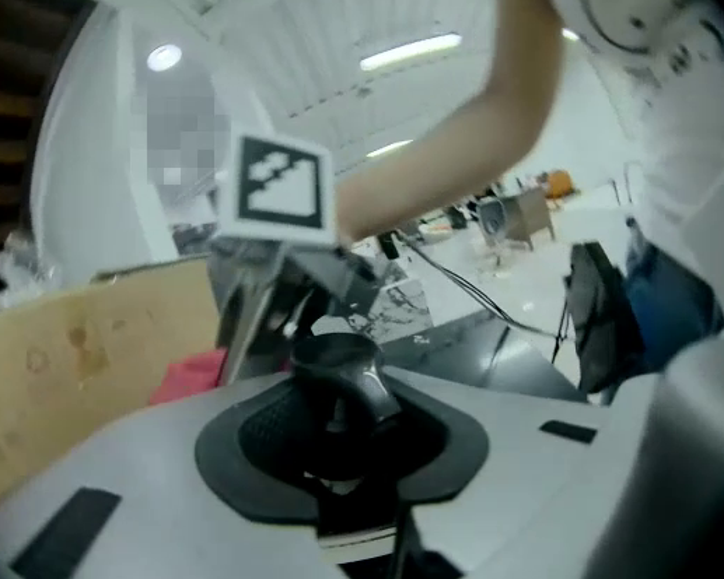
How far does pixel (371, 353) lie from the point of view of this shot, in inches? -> 3.8 inches
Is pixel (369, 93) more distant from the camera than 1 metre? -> yes
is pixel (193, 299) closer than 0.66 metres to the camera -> yes
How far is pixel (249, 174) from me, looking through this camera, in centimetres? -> 8.5 centimetres
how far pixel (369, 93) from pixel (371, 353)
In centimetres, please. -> 364.6 centimetres
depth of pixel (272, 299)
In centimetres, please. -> 11.6 centimetres
